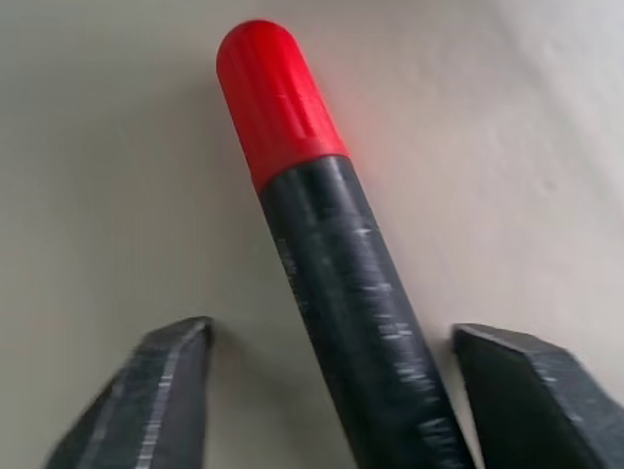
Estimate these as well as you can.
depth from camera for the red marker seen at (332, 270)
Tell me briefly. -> Around 8.7 cm.
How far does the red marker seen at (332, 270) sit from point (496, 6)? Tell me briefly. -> Somewhere around 7.1 cm.
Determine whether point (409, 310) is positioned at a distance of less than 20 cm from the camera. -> yes
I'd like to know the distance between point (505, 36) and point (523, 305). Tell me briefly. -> About 5.5 cm apart.
